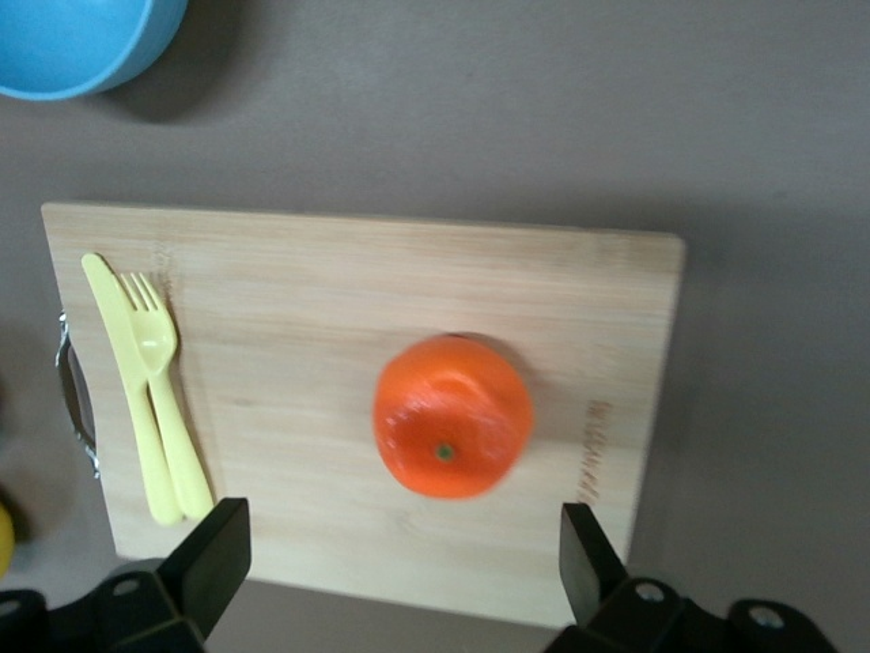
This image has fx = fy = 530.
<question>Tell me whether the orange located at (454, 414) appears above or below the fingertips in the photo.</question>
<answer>above</answer>
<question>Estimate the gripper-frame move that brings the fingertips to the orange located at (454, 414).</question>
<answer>right by 0.017 m, up by 0.022 m and forward by 0.063 m</answer>
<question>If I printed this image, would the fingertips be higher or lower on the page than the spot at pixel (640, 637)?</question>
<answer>higher</answer>
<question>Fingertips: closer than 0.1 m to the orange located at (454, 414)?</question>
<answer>yes</answer>
